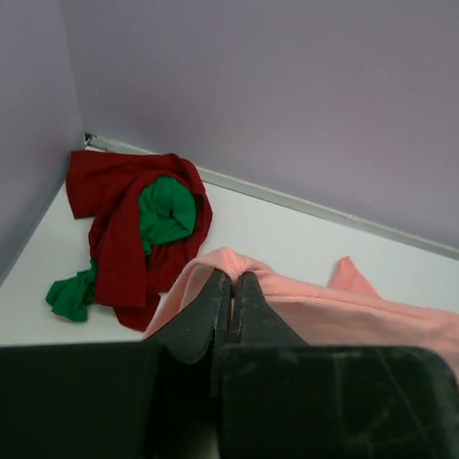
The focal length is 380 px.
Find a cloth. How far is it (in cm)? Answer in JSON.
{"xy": [130, 272], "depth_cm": 59.8}
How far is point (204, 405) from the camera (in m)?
0.056
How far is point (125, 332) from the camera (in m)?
0.608
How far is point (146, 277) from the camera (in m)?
0.621
